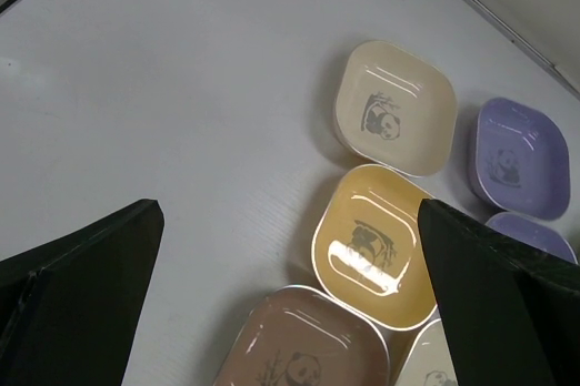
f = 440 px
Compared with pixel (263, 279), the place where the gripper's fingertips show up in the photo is higher.
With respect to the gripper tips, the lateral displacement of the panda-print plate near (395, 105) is 11.1 cm right.
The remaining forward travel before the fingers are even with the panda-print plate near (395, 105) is 28.6 cm.
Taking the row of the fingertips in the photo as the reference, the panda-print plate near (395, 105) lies above it.
